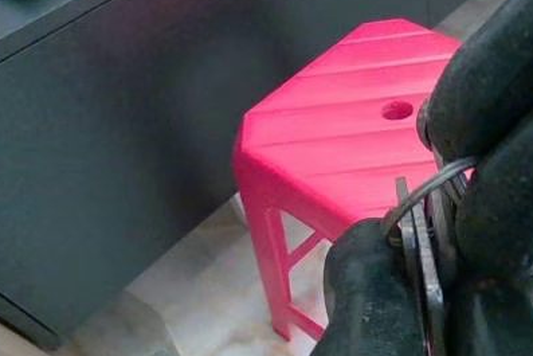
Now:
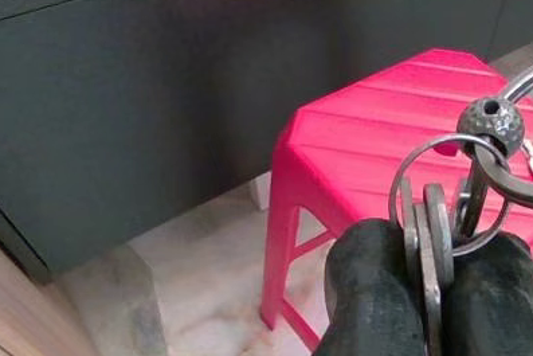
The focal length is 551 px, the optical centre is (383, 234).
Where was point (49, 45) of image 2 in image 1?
out of view
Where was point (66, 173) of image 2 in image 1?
[42, 236]
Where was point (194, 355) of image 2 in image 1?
out of view
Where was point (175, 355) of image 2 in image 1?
out of view
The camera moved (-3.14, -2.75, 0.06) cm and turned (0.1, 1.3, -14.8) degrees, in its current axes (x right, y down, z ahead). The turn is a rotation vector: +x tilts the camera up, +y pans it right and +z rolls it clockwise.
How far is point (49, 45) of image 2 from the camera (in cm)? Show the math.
In image 1: out of view, so can't triangulate
Depth ≈ 47.4 cm
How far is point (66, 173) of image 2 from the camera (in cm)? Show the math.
In image 1: (42, 236)
Lens distortion: small
With the camera's turn undone = (42, 236) rotated by (-0.1, -1.3, 14.8) degrees = (36, 147)
Disparity in x = 36 - 66 = -30 px
Pixels from centre = 36 - 383 = -347 px
Depth = (focal length · move right - pixels from centre · move ahead) / disparity = (551 · (-3.14) - (-347) · 0.06) / (-30) = (-1730.14 - (-20.82)) / (-30) = -1709.32 / (-30) = 57.0 cm
